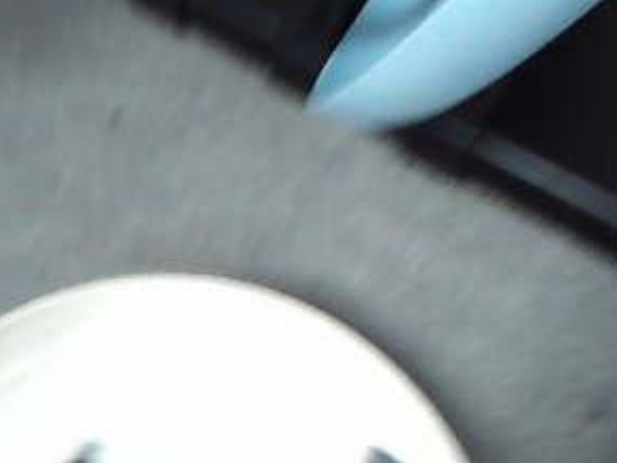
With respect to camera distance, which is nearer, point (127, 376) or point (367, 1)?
point (127, 376)

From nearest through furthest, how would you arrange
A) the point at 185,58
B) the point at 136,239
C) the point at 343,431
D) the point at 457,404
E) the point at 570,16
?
the point at 570,16 → the point at 343,431 → the point at 457,404 → the point at 136,239 → the point at 185,58

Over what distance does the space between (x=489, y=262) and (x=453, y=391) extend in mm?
46

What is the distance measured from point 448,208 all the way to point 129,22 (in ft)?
0.468

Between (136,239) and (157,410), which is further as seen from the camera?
(136,239)

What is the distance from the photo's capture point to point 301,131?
0.349 metres

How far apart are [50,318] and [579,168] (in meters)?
0.180

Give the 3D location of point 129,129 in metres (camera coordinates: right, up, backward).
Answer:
(-0.066, 0.037, -0.353)

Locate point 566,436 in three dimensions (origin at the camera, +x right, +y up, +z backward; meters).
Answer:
(0.079, -0.063, -0.300)

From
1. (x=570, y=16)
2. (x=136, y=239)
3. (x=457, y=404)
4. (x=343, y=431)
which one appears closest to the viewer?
(x=570, y=16)

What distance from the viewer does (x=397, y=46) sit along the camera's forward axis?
0.700 ft

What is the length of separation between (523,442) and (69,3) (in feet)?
0.771

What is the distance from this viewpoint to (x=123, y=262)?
1.088ft

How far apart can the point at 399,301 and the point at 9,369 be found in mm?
128

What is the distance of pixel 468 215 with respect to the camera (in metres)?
0.332

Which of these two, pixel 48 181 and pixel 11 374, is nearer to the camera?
pixel 11 374

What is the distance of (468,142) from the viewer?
0.317 metres

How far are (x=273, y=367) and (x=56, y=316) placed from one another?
2.76 inches

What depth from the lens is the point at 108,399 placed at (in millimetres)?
301

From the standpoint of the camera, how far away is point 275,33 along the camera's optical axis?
0.342m

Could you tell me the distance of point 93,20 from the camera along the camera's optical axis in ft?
1.226

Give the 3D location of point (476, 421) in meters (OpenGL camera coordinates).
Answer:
(0.052, -0.059, -0.303)

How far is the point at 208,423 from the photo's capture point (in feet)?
0.978
